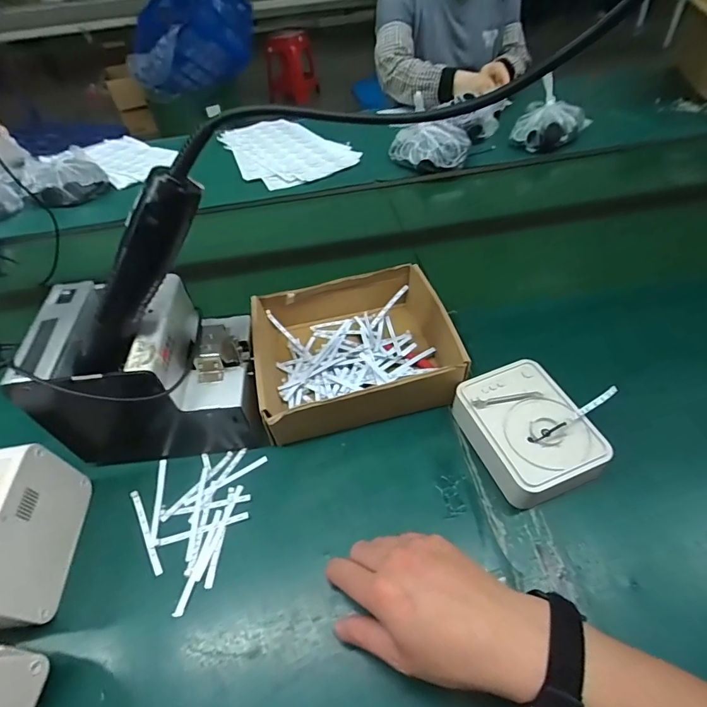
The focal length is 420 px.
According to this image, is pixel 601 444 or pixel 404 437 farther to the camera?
pixel 404 437

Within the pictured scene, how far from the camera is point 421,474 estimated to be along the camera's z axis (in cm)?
42.0

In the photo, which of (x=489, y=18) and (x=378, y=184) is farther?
(x=489, y=18)

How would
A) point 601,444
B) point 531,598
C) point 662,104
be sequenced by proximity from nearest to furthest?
point 531,598 < point 601,444 < point 662,104

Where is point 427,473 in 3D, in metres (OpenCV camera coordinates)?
(0.073, 0.120, 0.419)

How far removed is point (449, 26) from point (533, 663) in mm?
1356

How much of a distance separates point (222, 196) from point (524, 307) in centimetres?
62.0

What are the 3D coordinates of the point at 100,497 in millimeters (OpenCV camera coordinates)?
(-256, 145, 426)

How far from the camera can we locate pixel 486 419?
401 mm

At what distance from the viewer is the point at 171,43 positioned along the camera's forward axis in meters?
2.260

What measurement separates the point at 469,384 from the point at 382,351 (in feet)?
0.374

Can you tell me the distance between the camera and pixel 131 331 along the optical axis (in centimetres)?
36.0

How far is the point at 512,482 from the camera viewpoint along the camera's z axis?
0.374 m

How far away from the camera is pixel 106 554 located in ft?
1.287

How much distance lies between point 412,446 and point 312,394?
0.414 ft

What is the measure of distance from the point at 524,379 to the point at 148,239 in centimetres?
36.3

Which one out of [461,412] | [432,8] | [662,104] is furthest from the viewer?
[432,8]

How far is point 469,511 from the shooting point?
0.392 meters

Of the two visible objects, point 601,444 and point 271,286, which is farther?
point 271,286

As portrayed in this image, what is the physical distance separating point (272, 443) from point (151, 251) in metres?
0.227

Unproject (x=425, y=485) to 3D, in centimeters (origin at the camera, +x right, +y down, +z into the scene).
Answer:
(7.0, 12.9, 41.3)

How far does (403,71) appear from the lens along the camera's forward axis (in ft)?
3.424

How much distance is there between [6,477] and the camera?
34.0 centimetres
